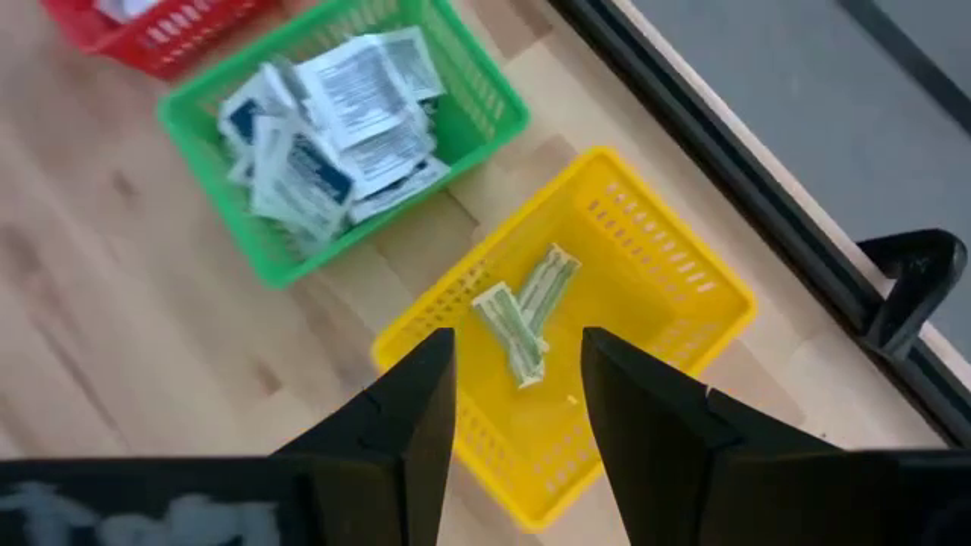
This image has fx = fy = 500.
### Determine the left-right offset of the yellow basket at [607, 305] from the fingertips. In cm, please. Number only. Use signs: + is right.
+6.1

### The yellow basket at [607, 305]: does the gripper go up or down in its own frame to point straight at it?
down

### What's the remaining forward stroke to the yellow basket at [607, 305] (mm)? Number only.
166

